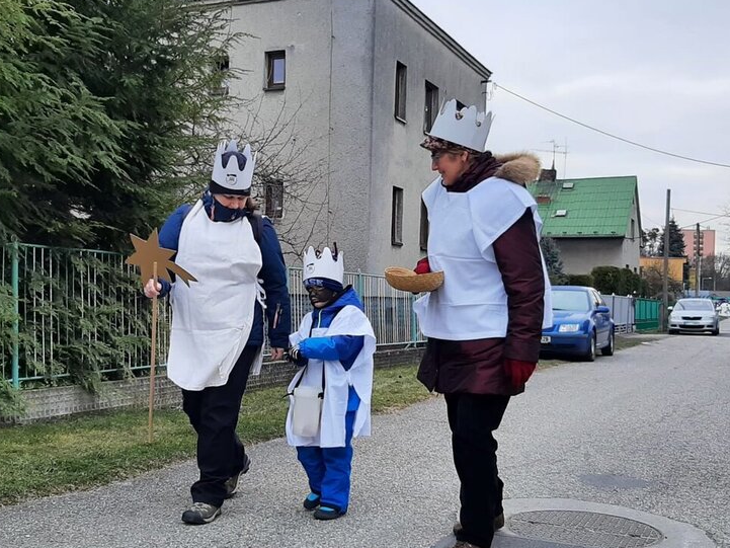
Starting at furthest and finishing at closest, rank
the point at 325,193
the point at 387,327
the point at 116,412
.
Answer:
the point at 325,193 → the point at 387,327 → the point at 116,412

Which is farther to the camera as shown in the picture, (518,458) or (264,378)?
(264,378)

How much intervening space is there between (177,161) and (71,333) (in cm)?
231

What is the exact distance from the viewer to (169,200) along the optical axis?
9166 millimetres

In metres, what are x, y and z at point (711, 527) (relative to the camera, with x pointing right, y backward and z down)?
(1.95, -4.86, 1.43)

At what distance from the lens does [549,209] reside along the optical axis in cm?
5505

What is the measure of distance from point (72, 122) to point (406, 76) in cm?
1493

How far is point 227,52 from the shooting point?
1063 cm

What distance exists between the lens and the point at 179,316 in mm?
4874

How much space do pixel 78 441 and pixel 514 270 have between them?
4518 millimetres

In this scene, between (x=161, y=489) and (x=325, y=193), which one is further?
(x=325, y=193)

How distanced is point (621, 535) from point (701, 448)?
3.29m

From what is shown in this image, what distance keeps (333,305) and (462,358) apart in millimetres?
1140

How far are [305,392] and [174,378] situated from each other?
2.39 ft

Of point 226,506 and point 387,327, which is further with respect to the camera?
point 387,327

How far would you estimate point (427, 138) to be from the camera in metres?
4.34

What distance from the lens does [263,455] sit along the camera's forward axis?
21.9ft

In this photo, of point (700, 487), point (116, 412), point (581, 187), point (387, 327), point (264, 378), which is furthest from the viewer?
point (581, 187)

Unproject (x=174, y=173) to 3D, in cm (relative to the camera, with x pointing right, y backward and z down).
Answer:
(-211, -958, -111)

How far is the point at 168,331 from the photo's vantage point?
9950mm

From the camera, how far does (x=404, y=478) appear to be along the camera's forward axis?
5952mm

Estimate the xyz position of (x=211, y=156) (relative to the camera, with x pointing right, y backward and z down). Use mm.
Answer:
(-1837, -10328, -1399)

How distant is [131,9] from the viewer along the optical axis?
346 inches
